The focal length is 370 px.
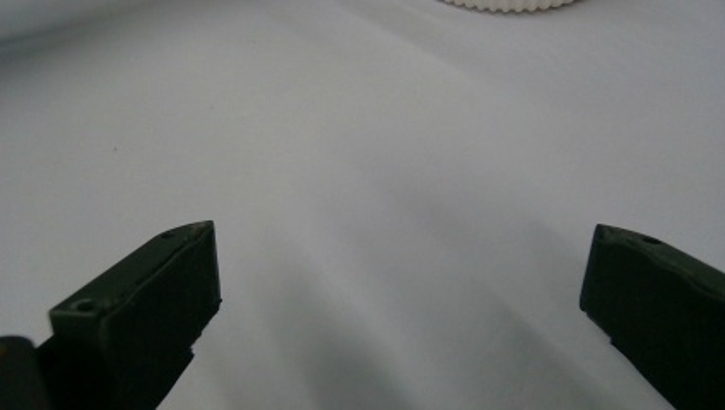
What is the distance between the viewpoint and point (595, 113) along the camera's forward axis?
15.9 cm

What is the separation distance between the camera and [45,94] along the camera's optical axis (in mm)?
233

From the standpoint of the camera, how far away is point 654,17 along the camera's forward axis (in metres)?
0.193

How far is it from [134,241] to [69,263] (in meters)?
0.027

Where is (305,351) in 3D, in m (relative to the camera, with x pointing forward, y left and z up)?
(0.117, 0.018, -0.046)

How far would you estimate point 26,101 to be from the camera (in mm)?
230

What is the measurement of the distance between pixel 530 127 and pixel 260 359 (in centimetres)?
14.0

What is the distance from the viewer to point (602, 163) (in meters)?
0.144

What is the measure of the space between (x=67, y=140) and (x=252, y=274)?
5.88 inches

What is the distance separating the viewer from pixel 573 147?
0.150 m

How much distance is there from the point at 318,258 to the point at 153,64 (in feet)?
0.626

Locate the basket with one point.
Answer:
[505, 4]

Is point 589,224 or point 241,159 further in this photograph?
point 241,159

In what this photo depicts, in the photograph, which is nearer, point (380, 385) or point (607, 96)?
point (380, 385)

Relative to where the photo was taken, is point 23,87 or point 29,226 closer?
point 29,226

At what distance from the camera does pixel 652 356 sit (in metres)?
0.070

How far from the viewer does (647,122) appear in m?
0.153

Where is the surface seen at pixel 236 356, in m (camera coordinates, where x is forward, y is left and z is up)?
(0.118, 0.040, -0.049)
